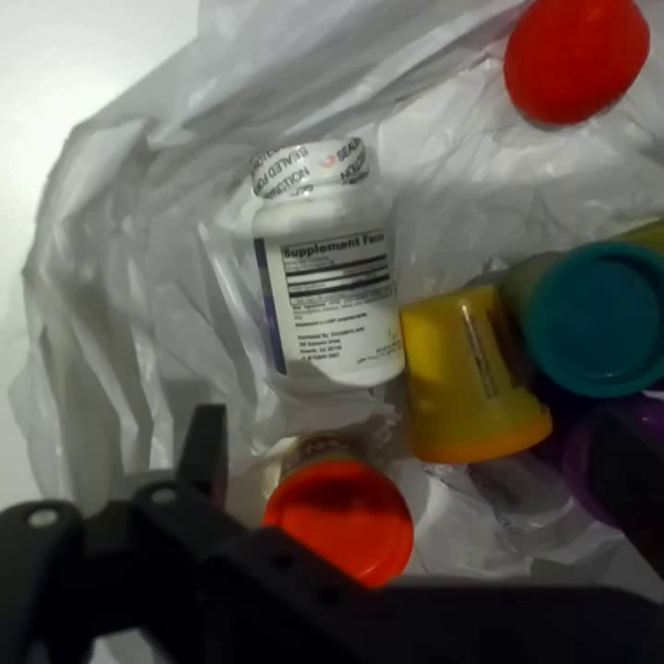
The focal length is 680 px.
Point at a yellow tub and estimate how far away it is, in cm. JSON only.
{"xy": [470, 378], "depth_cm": 22.9}
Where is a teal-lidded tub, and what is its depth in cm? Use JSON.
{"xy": [613, 317], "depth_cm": 21.6}
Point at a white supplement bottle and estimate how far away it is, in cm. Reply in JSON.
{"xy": [332, 285], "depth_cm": 21.7}
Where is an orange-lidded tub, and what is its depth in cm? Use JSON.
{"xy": [345, 521], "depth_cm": 22.4}
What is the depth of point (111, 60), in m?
0.248
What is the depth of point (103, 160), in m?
0.166
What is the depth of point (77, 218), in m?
0.171
